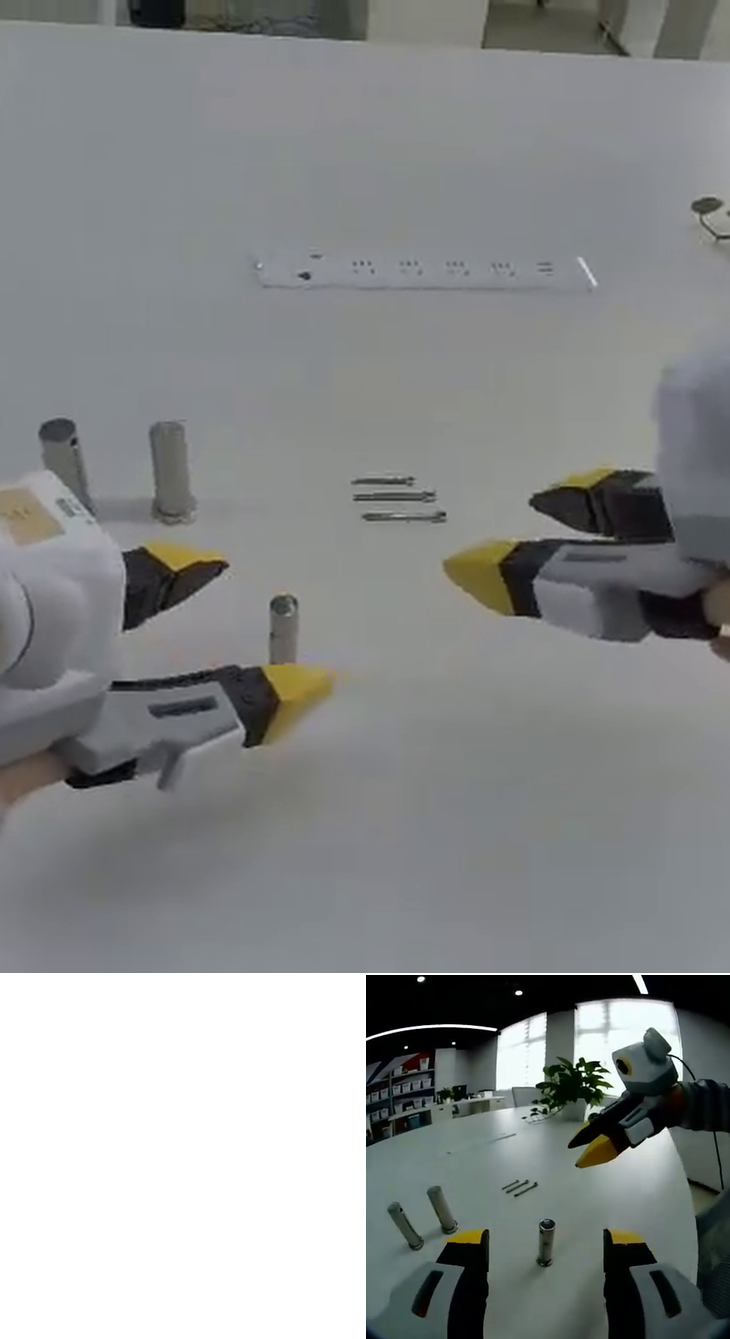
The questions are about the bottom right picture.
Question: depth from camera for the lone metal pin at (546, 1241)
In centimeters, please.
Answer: 12.7 centimeters

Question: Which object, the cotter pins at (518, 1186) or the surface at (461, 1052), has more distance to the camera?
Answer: the surface at (461, 1052)

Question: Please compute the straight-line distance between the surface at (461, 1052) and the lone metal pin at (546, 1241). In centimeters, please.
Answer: 620.0 centimeters

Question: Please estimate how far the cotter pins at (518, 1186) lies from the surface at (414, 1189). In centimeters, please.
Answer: 21.8 centimeters

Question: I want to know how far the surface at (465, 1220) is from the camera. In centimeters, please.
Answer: 19.1 centimeters

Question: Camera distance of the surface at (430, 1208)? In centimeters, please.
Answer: 19.8 centimeters

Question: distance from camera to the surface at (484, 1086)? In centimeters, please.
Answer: 446.9 centimeters

